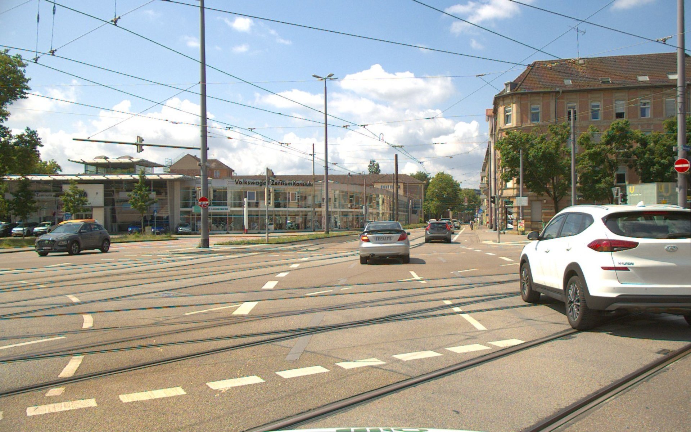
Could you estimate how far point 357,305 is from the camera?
9.96 metres

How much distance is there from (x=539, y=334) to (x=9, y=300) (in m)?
9.79

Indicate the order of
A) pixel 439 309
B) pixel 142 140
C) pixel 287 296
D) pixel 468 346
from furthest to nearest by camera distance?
pixel 142 140 > pixel 287 296 > pixel 439 309 > pixel 468 346

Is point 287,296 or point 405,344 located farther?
point 287,296

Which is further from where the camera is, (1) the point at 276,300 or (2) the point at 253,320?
(1) the point at 276,300

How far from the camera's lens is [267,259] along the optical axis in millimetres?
23122

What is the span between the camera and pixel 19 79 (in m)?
54.7

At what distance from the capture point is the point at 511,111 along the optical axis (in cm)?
6855

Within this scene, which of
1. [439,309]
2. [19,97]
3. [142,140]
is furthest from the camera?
[19,97]

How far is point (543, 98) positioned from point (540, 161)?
1232 cm

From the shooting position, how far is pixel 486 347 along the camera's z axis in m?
6.69

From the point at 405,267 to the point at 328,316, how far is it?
8713 millimetres

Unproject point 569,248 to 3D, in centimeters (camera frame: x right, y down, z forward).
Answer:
(317, 50, 843)

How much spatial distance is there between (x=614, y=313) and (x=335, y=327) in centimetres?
365

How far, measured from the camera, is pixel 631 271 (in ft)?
22.6

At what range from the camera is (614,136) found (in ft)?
193

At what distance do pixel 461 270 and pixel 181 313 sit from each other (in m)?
9.32

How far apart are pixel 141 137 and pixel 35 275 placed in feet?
59.1

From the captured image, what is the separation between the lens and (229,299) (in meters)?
11.0

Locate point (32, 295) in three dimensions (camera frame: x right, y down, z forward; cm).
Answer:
(-659, 162, 1200)

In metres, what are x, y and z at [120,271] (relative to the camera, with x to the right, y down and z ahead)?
(-6.99, 1.71, 17.62)

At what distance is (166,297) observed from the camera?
36.9 ft

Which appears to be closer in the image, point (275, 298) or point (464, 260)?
point (275, 298)
